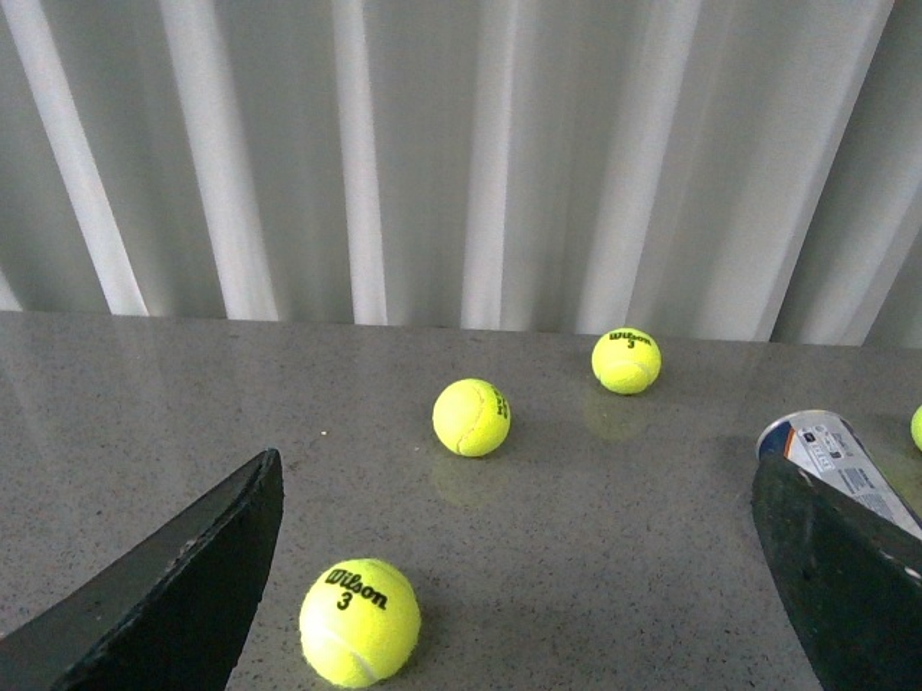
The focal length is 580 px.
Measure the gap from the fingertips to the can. ~15.2 inches
